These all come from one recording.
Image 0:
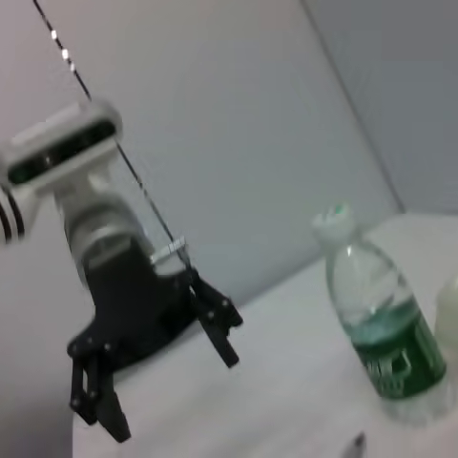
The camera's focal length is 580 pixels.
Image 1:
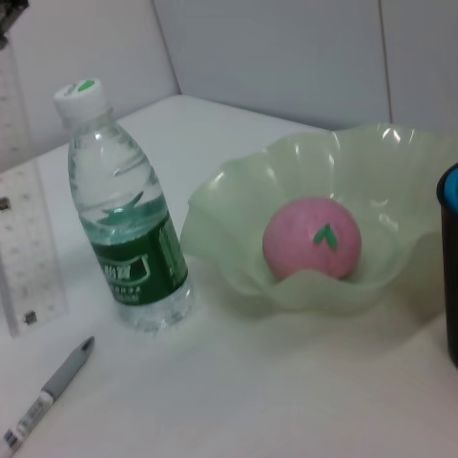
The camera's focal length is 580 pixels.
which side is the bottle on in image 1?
left
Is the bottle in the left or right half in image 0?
right
